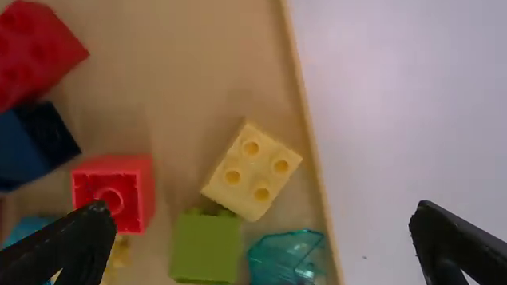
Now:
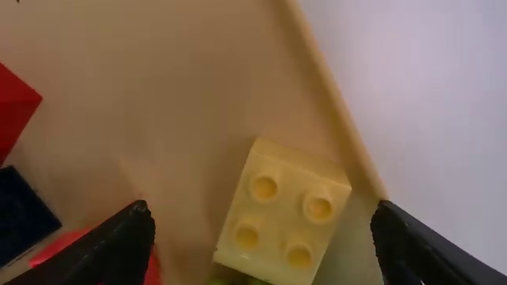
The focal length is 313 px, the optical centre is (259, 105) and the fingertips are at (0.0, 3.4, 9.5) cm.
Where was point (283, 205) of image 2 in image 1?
[260, 161]
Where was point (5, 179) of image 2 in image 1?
[44, 110]
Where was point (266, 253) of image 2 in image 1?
[241, 189]
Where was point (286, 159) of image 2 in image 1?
[268, 134]
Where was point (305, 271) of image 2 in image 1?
[262, 204]
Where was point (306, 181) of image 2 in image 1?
[277, 149]
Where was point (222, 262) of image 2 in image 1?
[206, 194]
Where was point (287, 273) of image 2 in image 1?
[249, 205]
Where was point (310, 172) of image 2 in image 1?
[281, 144]
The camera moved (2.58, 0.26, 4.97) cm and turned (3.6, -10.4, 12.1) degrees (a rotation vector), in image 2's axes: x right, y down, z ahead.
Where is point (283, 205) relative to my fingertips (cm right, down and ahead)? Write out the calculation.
In image 1: (260, 161)
Lens distortion: small
Without the rotation = (260, 161) rotated by (-3.6, 10.4, -12.1) degrees = (332, 175)
Parallax in x = 332 − 283 = 49 px
Pixels from centre = 332 − 259 = 73 px
Depth = (focal length × move right − pixels from centre × move ahead) ÷ parallax = (313 × 2.58 − 73 × 4.97) ÷ 49 = (807.54 − 362.81) ÷ 49 = 444.73 ÷ 49 = 9.1 cm
Right of the camera = (x − centre x) × depth ÷ focal length = (283 − 259) × 9.1 ÷ 313 = 0.7 cm
Down from the camera = (y − centre y) × depth ÷ focal length = (205 − 105) × 9.1 ÷ 313 = 2.9 cm
From the fingertips = (right, down, depth) − fingertips = (0.7, 2.9, 9.1) − (0.0, 3.4, 9.5) = (0.7, -0.5, -0.4) cm
Between the fingers? yes
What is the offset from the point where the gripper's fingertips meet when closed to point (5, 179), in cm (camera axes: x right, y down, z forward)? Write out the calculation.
In image 1: (44, 110)
Lens distortion: small
Without the rotation = (44, 110) rotated by (-3.6, 10.4, -12.1) degrees = (125, 164)
Parallax in x = 125 − 5 = 120 px
Pixels from centre = 125 − 259 = -134 px
Depth = (focal length × move right − pixels from centre × move ahead) ÷ parallax = (313 × 2.58 − (-134) × 4.97) ÷ 120 = (807.54 − (-665.98)) ÷ 120 = 1473.52 ÷ 120 = 12.3 cm
Right of the camera = (x − centre x) × depth ÷ focal length = (5 − 259) × 12.3 ÷ 313 = -10.0 cm
Down from the camera = (y − centre y) × depth ÷ focal length = (179 − 105) × 12.3 ÷ 313 = 2.9 cm
From the fingertips = (right, down, depth) − fingertips = (-10.0, 2.9, 12.3) − (0.0, 3.4, 9.5) = (-10.0, -0.5, 2.8) cm
Between the fingers? no
